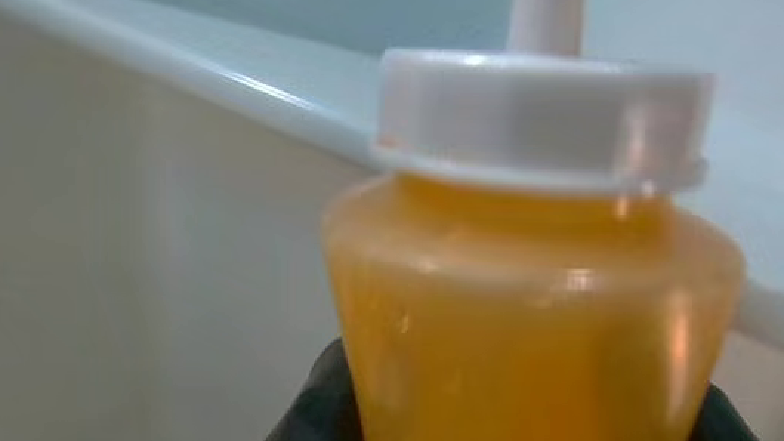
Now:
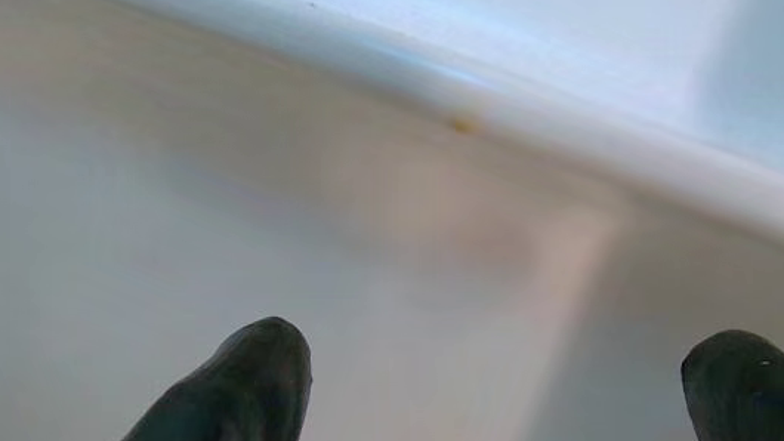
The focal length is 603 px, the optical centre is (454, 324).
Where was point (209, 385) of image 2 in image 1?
on the gripper
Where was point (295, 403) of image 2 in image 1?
on the gripper
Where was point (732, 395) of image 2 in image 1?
on the gripper
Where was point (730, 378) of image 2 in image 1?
on the gripper
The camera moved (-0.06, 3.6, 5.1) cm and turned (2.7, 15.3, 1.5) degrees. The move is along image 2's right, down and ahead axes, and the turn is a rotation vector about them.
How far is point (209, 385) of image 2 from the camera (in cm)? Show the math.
Match in image 1: it moves with the camera, so can't triangulate
Depth by eye ≈ 7.4 cm
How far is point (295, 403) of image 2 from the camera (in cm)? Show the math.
Match in image 1: it moves with the camera, so can't triangulate
Depth by eye ≈ 9.3 cm
